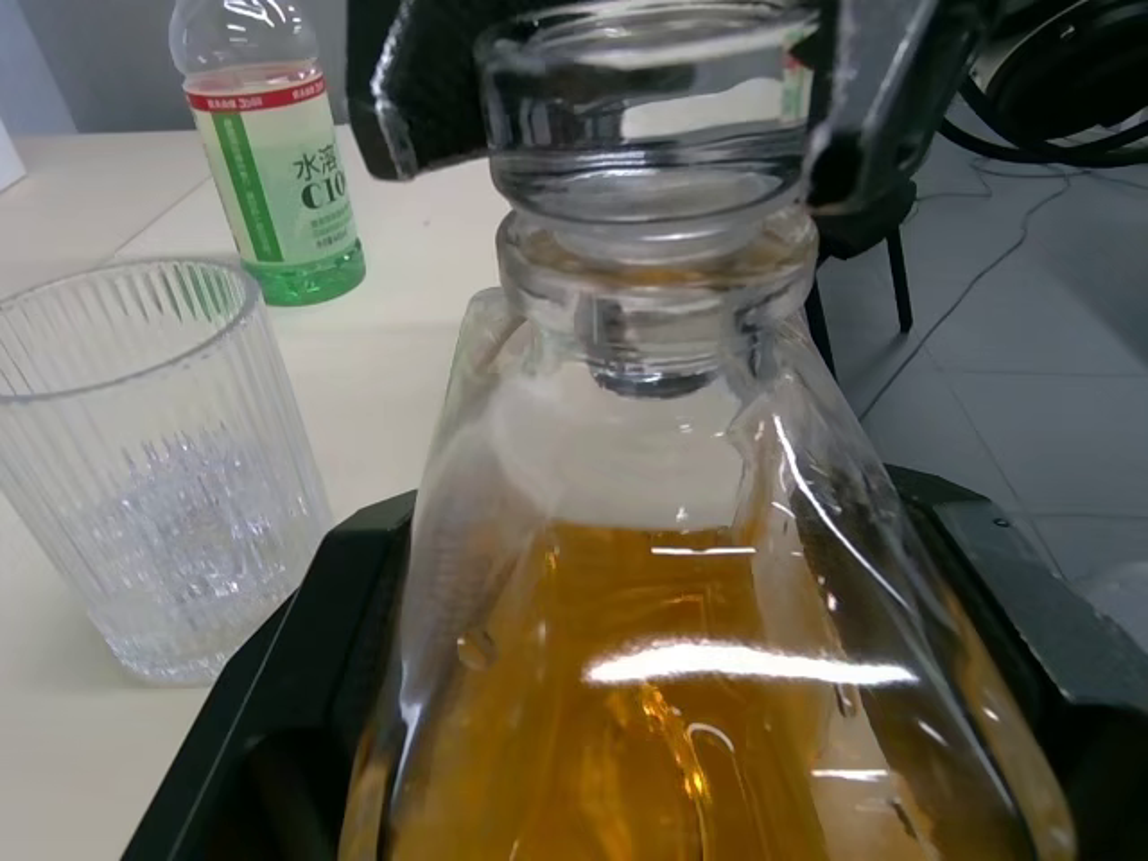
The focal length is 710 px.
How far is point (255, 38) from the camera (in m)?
0.304
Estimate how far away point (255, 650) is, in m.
0.064
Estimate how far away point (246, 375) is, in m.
0.158
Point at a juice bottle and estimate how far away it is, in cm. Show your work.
Location: (271, 146)
Edge pixels: (209, 161), (334, 129)
Span in pixels = sqrt((334 - 209)^2 + (161 - 129)^2) = 129 px
Physical span: about 5.9 cm
Depth = focal length * physical span / span in pixels = 710 * 5.9 / 129 = 32.5 cm
